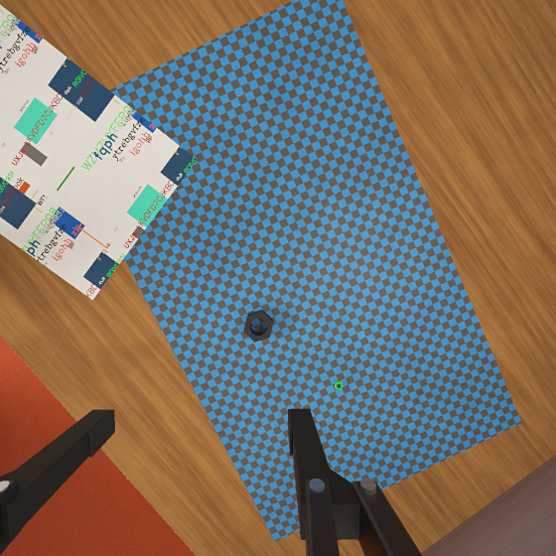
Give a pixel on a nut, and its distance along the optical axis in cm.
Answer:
(258, 334), 34.0 cm

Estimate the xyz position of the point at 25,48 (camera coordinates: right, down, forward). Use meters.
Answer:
(-0.283, -0.258, 0.315)

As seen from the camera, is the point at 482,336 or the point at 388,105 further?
the point at 482,336

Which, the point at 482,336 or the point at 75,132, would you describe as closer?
the point at 75,132

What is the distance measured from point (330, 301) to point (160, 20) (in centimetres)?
37.9

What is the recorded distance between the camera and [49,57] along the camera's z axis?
317 mm

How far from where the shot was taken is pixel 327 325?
0.35 meters

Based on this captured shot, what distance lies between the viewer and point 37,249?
13.10 inches

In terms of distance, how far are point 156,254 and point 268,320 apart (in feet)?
0.51

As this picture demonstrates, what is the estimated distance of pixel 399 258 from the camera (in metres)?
0.35

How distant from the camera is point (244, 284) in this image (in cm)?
34.5

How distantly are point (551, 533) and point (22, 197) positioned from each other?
841mm

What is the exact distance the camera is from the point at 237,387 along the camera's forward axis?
13.95 inches

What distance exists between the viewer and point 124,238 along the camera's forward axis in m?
0.34

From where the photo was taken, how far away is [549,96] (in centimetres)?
34.1

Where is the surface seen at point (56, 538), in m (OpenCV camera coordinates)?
(-0.845, 0.992, 1.071)

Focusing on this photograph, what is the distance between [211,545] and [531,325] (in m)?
0.51

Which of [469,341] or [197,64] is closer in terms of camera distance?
[197,64]
